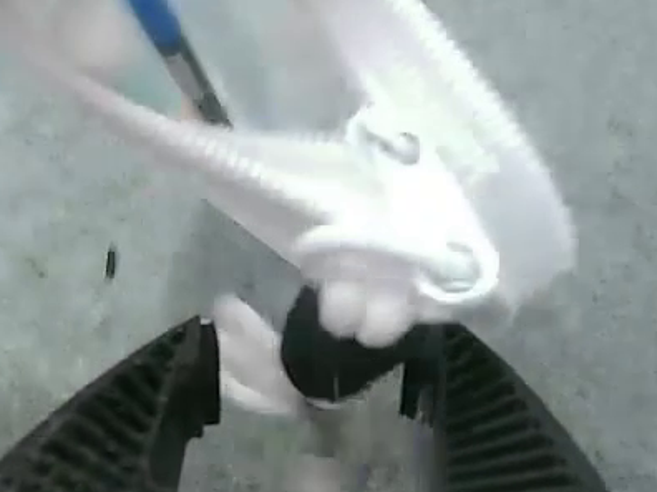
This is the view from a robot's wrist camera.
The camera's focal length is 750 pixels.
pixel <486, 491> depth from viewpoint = 9.4 centimetres.
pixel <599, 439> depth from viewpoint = 28.4 centimetres.
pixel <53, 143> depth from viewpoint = 31.3 centimetres.
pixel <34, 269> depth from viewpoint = 28.8 centimetres.
